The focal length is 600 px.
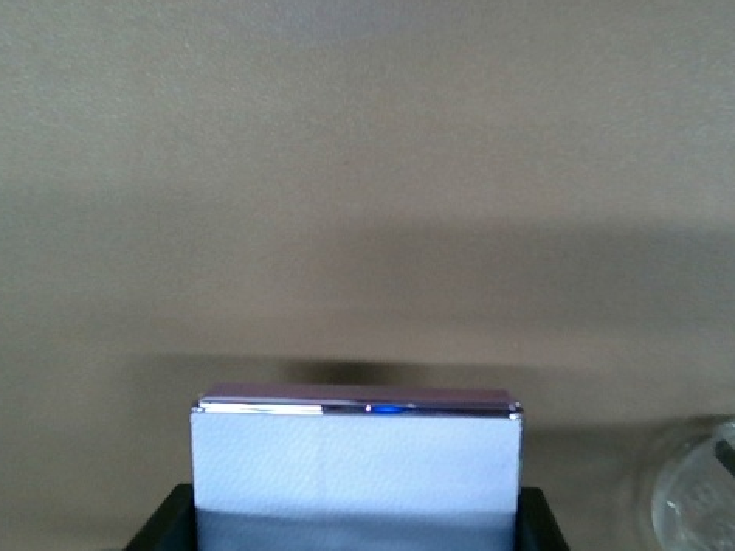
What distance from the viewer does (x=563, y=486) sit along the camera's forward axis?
19.0cm

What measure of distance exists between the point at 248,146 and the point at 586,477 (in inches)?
5.79

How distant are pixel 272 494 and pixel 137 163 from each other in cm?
10.0

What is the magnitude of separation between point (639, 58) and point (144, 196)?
0.146 meters

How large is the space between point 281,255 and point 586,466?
0.118m

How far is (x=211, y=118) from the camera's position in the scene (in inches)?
6.76

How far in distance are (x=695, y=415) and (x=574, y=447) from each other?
0.132ft

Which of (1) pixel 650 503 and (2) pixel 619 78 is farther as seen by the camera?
(1) pixel 650 503

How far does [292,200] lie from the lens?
0.575 feet

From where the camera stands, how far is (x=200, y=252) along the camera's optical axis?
17.9cm

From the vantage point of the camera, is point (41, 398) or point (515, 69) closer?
point (515, 69)

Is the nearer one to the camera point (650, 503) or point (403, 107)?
point (403, 107)

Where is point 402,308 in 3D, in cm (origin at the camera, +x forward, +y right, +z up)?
(18.0, 1.1, -1.0)

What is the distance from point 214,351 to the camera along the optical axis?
18.4 centimetres

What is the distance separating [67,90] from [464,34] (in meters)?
0.111

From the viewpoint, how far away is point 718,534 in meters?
0.191

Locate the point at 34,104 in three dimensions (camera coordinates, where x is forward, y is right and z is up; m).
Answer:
(0.172, -0.092, 0.047)

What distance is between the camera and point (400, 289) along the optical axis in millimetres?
179

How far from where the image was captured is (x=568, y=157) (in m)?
0.171

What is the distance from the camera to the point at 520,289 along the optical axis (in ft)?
0.586

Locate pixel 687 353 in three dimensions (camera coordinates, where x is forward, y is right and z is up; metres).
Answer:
(0.181, 0.100, -0.024)
